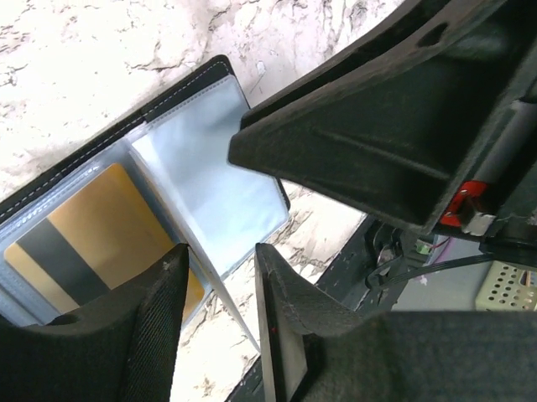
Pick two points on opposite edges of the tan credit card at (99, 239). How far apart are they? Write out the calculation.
Physical span ≈ 5.3 cm
Edge pixels: (37, 289), (146, 203)
Apparent span = sqrt((146 - 37)^2 + (289 - 203)^2) = 139 px
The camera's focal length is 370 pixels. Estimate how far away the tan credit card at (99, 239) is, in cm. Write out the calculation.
Distance from the camera = focal length * physical span / apparent span = 370 * 5.3 / 139 = 14.1 cm
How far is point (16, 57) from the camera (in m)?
0.127
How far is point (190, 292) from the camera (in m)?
0.184
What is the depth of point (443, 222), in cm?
13.1
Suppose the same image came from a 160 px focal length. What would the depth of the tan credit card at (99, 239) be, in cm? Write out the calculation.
Distance from the camera = focal length * physical span / apparent span = 160 * 5.3 / 139 = 6.1 cm
